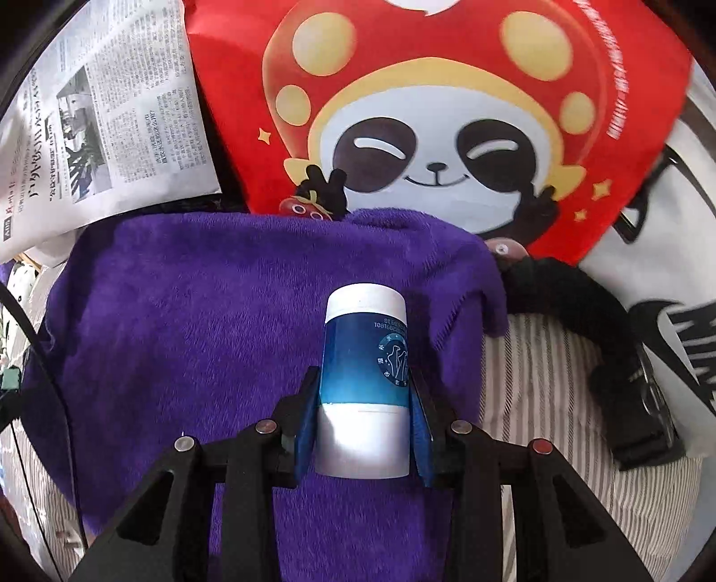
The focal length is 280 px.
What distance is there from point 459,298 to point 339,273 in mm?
61

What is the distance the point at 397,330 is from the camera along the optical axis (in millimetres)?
104

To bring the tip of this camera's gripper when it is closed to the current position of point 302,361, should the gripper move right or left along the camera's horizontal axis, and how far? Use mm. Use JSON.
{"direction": "left", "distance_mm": 32}

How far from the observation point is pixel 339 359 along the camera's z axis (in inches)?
3.85

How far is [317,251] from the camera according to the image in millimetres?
138

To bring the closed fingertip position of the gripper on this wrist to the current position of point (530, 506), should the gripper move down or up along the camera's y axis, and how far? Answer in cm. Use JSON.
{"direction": "down", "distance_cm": 1.6}

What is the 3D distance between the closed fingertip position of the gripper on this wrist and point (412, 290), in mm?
48

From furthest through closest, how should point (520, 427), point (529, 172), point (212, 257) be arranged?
point (212, 257) > point (520, 427) > point (529, 172)

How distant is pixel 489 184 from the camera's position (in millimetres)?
110

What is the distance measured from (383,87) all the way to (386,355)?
103 mm

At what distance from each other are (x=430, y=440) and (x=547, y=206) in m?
0.124

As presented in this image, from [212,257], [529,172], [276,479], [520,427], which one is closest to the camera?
[276,479]

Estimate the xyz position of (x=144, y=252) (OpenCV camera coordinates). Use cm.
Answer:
(-16.7, -3.9, 15.7)

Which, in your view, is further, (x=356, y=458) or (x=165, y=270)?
(x=165, y=270)

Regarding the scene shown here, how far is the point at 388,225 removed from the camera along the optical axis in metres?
0.130

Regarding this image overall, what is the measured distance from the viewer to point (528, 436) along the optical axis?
0.381ft

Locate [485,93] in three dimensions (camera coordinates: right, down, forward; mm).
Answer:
(46, -80, 74)

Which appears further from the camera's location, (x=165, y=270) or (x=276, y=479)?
(x=165, y=270)

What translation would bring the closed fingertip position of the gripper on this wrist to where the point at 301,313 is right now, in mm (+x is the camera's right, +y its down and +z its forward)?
(-34, -32, 16)

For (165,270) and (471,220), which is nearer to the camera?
(471,220)

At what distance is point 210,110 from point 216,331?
12.1 centimetres

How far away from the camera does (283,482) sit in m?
0.063

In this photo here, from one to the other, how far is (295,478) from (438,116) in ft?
0.438

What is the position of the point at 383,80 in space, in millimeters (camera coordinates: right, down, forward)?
(7, -85, 79)

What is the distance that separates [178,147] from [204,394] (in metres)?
0.137

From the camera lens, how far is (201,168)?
121 mm

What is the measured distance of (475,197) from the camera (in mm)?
118
